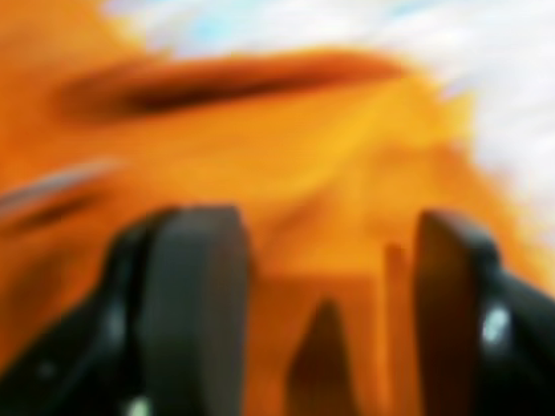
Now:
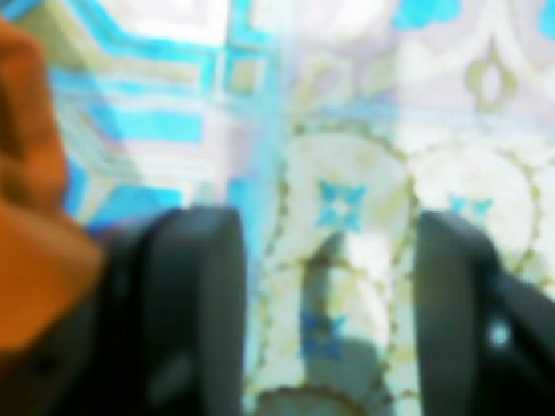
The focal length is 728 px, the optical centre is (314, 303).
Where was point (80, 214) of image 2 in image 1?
hidden
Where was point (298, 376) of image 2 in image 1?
out of view
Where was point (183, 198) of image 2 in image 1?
hidden
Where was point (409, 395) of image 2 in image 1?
out of view
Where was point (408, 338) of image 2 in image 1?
out of view
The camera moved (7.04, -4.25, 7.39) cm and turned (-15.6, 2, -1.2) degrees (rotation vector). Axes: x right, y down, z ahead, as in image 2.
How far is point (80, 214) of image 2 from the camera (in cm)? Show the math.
Match in image 1: hidden, so can't triangulate
Estimated depth ≈ 13.9 cm
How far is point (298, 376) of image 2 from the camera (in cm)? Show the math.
Match in image 1: out of view, so can't triangulate
Estimated depth ≈ 15.4 cm
